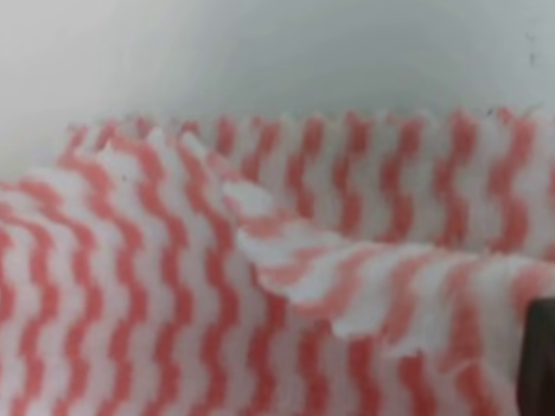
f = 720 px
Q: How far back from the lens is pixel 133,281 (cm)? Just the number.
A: 18.5
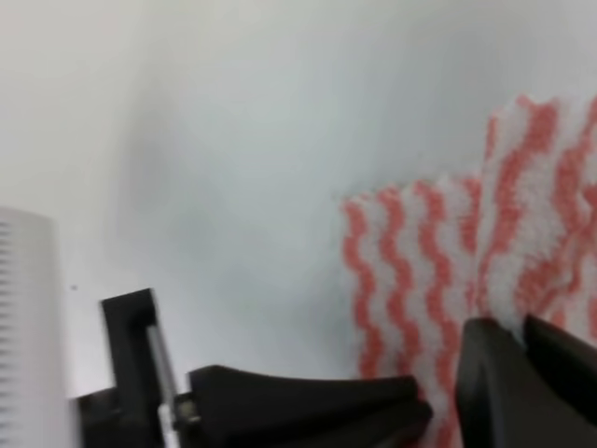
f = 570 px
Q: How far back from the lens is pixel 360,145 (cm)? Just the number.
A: 20.0
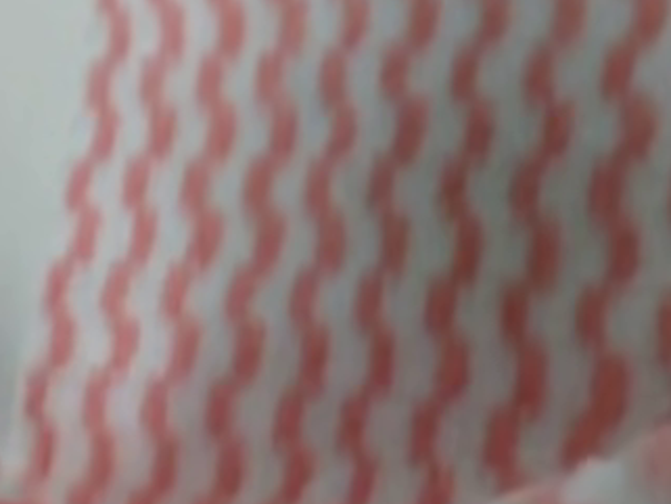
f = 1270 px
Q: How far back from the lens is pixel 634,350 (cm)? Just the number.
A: 19.3
